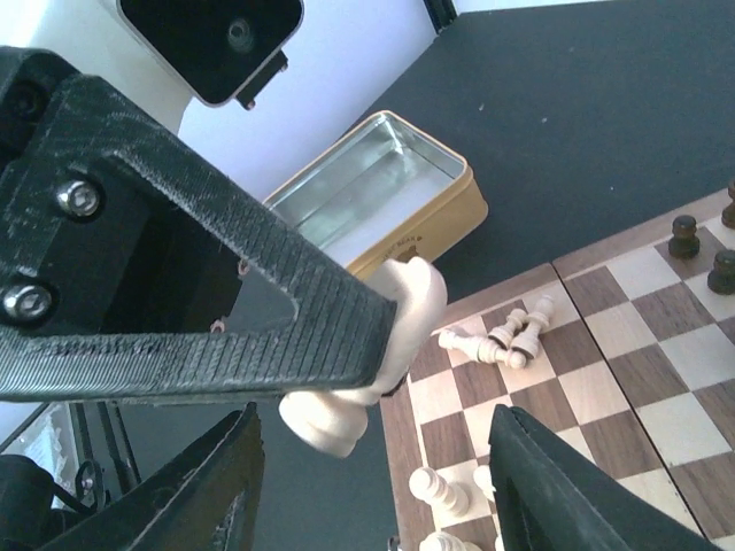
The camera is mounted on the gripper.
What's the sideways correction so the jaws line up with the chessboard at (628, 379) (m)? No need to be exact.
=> right: 0.14 m
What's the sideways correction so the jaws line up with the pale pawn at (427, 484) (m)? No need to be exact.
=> right: 0.03 m
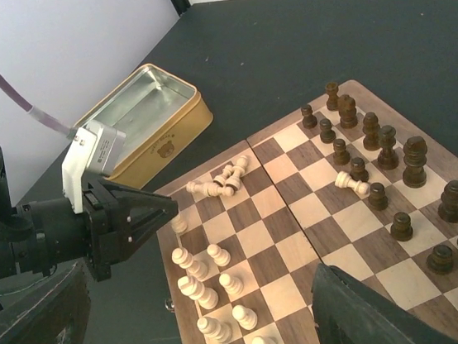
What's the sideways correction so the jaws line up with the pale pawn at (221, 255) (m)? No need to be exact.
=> right: 0.02 m
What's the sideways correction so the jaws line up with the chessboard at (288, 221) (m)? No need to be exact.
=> right: 0.09 m
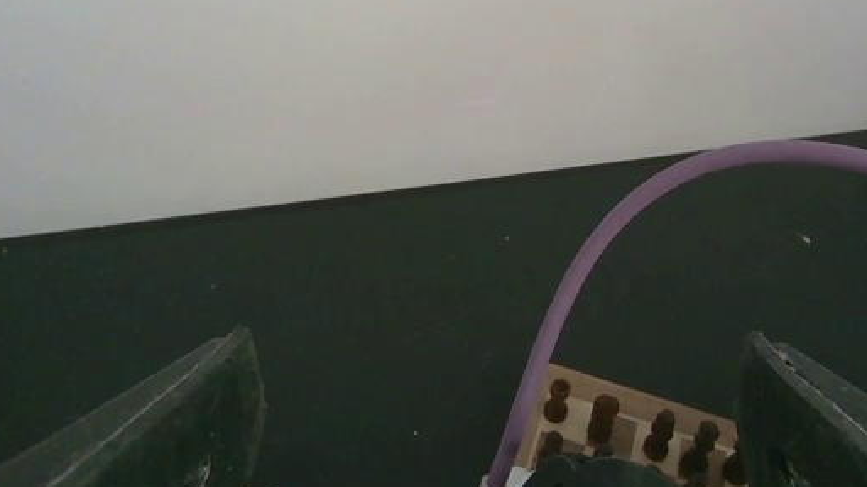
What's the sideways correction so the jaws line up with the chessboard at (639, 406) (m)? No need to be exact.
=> right: 0.10 m
